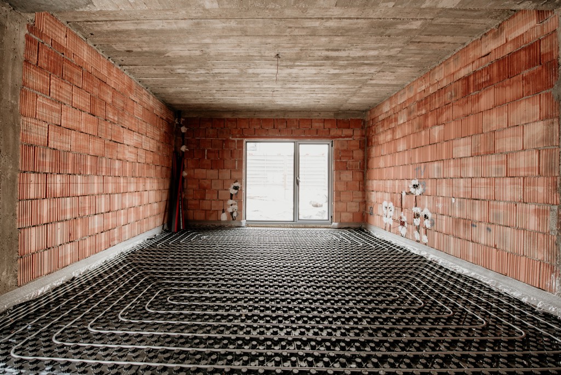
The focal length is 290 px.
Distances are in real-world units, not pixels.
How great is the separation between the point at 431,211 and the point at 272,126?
339cm

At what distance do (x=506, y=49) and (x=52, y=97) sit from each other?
3.99m

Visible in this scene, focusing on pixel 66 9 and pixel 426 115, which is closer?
pixel 66 9

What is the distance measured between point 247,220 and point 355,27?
4228mm

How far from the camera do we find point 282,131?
19.2 ft

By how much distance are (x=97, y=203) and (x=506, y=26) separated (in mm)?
4369

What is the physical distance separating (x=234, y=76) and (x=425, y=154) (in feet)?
9.02

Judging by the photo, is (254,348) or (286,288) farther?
(286,288)

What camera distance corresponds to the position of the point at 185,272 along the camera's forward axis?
286cm

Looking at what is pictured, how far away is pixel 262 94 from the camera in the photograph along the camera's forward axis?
4766mm

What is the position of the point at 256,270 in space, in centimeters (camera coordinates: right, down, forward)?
(-24, 84, 292)

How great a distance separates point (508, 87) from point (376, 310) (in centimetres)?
221

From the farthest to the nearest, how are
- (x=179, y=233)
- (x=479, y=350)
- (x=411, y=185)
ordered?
(x=179, y=233) > (x=411, y=185) > (x=479, y=350)

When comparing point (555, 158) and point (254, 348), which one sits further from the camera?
point (555, 158)

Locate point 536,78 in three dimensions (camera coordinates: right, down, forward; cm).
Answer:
(200, -85, 226)

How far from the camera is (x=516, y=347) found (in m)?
1.59

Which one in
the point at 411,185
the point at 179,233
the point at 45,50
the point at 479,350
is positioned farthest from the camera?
the point at 179,233

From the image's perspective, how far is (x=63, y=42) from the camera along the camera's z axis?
2.64 metres

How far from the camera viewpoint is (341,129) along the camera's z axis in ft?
19.2

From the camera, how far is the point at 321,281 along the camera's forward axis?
8.66ft

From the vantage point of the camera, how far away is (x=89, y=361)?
4.66ft

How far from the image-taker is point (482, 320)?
1.89 meters

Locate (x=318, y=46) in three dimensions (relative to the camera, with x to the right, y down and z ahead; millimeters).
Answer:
(395, -1480, 3043)
